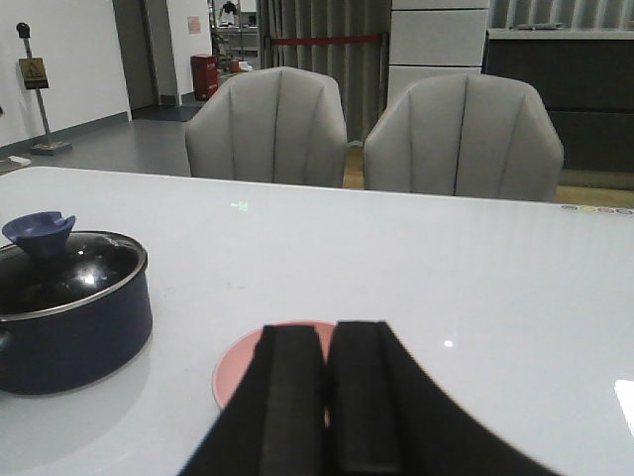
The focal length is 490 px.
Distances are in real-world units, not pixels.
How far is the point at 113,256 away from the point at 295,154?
98.4 cm

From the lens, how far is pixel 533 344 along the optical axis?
0.507 meters

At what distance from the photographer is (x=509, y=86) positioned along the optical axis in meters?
1.268

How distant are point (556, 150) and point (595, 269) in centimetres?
59.0

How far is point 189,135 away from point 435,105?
0.695m

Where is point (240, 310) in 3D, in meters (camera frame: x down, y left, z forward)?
(0.098, 0.086, 0.569)

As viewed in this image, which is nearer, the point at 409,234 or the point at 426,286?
the point at 426,286

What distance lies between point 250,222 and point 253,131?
723 millimetres

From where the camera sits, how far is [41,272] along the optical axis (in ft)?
1.507

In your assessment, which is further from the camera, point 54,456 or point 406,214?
point 406,214

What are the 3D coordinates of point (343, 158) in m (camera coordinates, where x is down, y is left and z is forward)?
(-0.187, -0.080, 1.330)

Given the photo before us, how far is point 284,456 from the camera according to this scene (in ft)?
0.251

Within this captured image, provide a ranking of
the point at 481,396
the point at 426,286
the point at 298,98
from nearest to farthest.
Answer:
the point at 481,396, the point at 426,286, the point at 298,98

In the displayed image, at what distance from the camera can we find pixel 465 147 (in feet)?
4.310

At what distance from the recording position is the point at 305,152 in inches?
56.16

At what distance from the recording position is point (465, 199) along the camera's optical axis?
2.928ft

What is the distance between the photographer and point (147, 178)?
40.52 inches

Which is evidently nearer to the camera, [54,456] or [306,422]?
[306,422]

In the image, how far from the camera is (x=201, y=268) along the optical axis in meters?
0.668

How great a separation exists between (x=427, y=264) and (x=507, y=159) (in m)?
0.711

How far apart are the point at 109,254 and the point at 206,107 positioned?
100.2 cm

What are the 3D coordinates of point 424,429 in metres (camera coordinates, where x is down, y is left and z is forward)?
(0.032, -0.018, 0.078)

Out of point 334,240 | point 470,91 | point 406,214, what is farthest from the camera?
point 470,91
